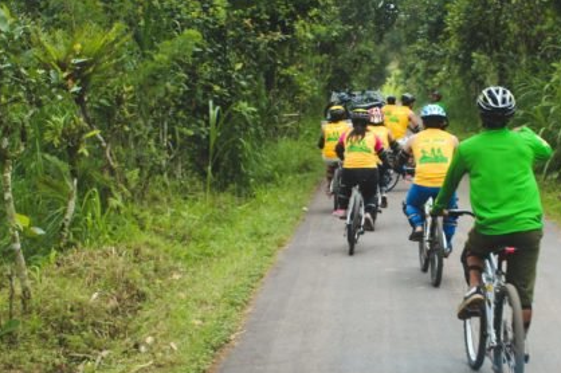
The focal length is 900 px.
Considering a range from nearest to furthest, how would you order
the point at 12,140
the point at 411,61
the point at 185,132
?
the point at 12,140 → the point at 185,132 → the point at 411,61

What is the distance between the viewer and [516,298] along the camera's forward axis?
5.32 meters

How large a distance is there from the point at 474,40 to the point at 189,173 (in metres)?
12.2

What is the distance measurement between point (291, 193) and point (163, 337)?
9.08 metres

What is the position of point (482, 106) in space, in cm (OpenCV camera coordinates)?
(132, -52, 583)

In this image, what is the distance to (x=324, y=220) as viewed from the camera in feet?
44.8

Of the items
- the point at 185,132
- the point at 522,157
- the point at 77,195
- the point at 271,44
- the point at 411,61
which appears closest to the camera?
the point at 522,157

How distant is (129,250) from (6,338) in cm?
279

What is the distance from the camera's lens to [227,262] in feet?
32.3

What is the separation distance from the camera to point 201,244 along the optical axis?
10528 millimetres

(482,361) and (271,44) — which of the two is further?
(271,44)

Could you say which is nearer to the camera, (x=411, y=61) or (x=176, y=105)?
(x=176, y=105)

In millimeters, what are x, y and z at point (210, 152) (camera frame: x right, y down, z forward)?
(-1064, -523, 13914)

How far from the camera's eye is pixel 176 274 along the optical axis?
9.14 meters

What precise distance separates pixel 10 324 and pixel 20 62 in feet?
7.85

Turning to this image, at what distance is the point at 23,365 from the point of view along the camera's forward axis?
6.08 m

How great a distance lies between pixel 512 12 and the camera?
19863 mm

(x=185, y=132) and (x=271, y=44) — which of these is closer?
(x=185, y=132)

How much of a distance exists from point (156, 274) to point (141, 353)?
7.60ft

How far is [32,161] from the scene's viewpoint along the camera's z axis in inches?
383

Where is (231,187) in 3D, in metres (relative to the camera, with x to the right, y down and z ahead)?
(-0.78, 0.01, 14.74)

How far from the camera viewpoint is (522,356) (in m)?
5.16

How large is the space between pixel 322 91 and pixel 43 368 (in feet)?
88.3
